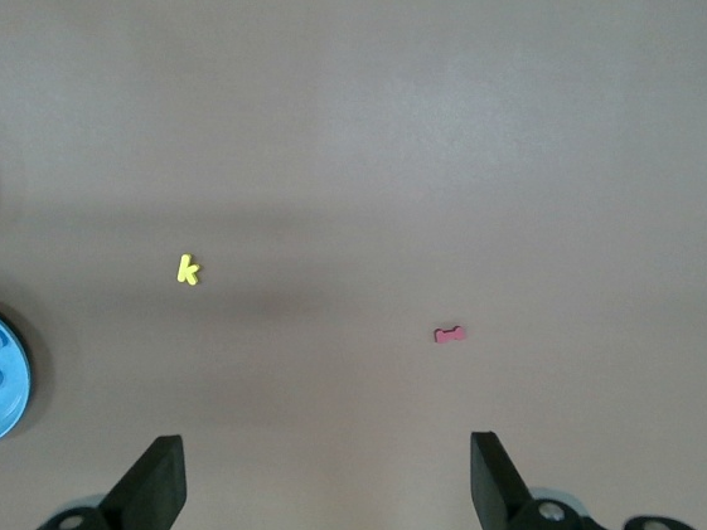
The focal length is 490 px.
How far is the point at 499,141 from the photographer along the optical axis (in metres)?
0.539

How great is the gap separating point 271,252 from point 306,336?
11.1 centimetres

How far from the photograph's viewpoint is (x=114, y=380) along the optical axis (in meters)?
0.609

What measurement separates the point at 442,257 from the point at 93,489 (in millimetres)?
548

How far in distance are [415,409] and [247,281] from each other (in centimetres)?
26.2

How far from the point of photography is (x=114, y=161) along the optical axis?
54.9 cm

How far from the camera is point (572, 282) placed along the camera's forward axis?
1.881 ft

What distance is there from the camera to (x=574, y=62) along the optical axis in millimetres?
519

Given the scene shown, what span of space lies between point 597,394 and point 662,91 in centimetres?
36.5

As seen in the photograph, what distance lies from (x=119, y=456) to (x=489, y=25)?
685 mm

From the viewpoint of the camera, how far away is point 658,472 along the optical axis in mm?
629

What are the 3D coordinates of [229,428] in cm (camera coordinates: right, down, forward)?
(-15.7, 20.9, 62.2)

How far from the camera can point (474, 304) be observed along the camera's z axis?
58.1 centimetres

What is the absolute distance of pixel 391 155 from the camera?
544 millimetres

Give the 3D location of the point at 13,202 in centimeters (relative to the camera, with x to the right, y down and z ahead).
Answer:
(-39.1, -7.2, 56.1)

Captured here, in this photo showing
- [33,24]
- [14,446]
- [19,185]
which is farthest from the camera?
[14,446]

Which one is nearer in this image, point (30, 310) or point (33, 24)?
point (33, 24)

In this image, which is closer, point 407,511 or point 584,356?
point 584,356

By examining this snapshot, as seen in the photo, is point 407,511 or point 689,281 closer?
point 689,281

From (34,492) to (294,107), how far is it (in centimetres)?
60.7

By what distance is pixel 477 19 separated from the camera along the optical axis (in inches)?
20.10

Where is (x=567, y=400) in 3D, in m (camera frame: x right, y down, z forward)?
(0.270, 0.172, 0.608)

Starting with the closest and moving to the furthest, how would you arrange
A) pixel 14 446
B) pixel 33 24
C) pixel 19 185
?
pixel 33 24
pixel 19 185
pixel 14 446
